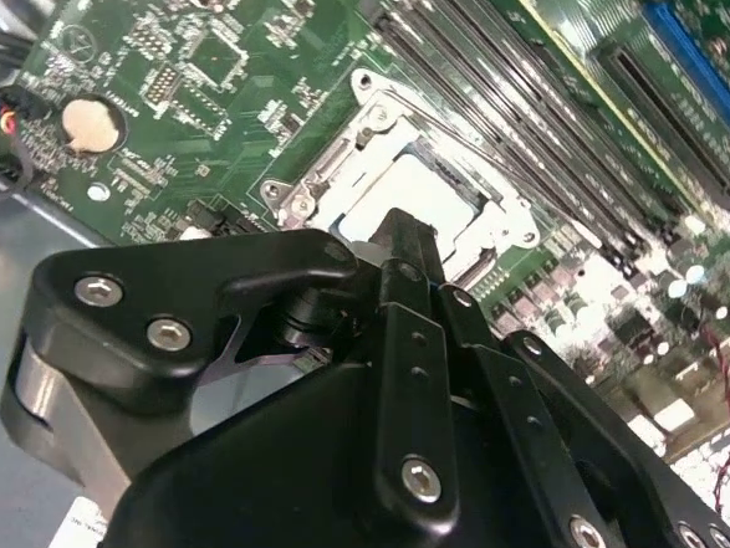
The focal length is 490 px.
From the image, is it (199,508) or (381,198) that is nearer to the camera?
(199,508)

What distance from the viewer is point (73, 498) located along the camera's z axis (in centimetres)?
13.3

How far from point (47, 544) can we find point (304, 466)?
0.10m

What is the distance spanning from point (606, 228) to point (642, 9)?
85mm

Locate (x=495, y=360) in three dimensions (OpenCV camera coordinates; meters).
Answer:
(0.026, 0.017, 0.099)

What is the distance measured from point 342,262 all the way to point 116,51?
0.437ft

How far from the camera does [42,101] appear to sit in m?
0.18

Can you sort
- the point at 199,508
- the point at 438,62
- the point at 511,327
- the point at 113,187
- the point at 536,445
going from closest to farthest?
the point at 199,508 → the point at 536,445 → the point at 438,62 → the point at 113,187 → the point at 511,327

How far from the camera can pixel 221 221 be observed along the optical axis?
19.3cm

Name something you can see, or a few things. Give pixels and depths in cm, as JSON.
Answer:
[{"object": "cpu", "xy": [420, 188], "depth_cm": 19.4}]

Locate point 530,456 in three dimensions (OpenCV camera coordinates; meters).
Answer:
(0.025, 0.028, 0.075)

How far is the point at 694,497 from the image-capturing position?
0.09m

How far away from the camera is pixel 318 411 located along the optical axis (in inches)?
2.99

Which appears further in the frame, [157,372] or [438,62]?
[438,62]

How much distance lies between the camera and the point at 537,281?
21.8 centimetres

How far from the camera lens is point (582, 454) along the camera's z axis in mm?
99

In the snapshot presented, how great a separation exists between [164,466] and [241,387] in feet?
0.50

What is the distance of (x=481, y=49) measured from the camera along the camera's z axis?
0.572 ft
